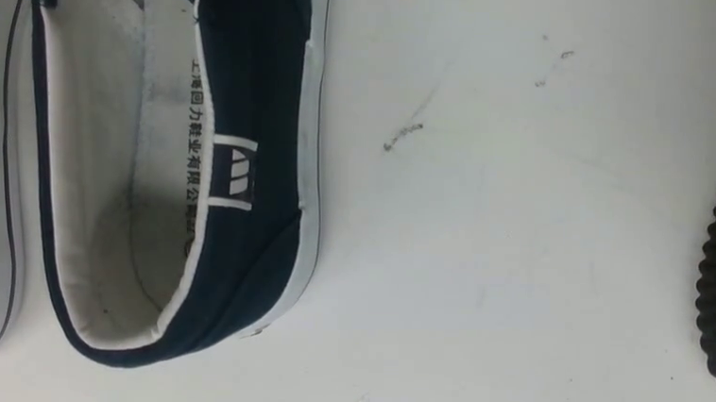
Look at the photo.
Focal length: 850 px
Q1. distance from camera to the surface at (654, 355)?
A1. about 29.4 cm

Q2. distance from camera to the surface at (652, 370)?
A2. about 29.5 cm

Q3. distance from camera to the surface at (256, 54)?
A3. about 27.2 cm

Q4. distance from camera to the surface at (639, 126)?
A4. about 29.1 cm

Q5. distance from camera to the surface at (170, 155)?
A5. about 31.6 cm

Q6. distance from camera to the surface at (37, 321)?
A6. about 35.5 cm

